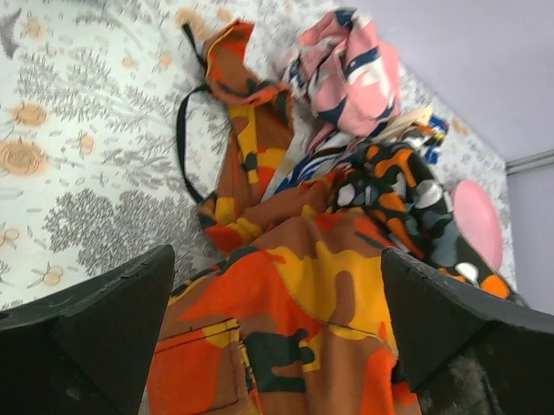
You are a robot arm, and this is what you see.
- I'd like the distance from the camera to point (400, 325). [millimetres] Leave out the unit.
= 123
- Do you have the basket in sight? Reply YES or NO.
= NO
